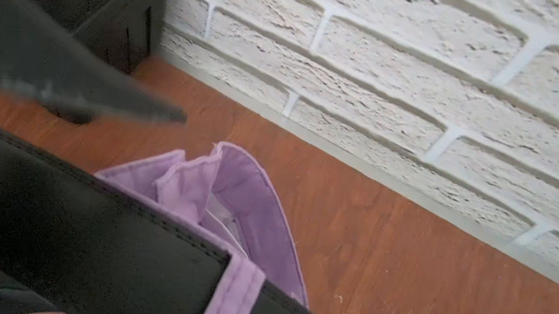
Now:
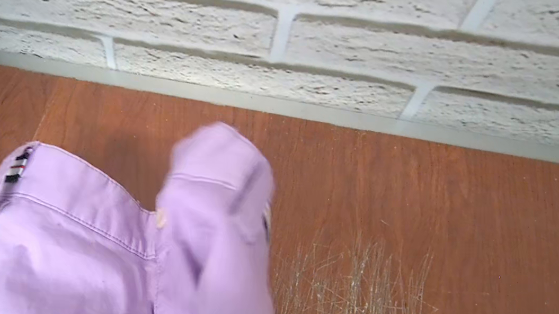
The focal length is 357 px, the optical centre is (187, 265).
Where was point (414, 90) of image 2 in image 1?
[533, 225]
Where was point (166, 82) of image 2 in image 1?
[328, 143]
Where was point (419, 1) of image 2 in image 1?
out of view
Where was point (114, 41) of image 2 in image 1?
[299, 98]
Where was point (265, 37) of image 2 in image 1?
[427, 141]
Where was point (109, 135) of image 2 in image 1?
[278, 168]
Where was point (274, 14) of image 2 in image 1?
[443, 128]
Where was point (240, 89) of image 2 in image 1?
[386, 170]
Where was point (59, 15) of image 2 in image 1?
[269, 66]
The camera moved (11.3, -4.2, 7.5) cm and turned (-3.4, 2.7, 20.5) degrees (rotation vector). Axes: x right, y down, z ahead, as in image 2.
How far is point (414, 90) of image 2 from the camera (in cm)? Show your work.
In image 1: (533, 225)
Lens distortion: small, but non-square pixels can throw off triangulation
Estimated depth ≈ 32.9 cm
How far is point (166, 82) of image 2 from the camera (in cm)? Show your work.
In image 1: (328, 143)
Lens distortion: small, but non-square pixels can throw off triangulation
Estimated depth ≈ 37.0 cm
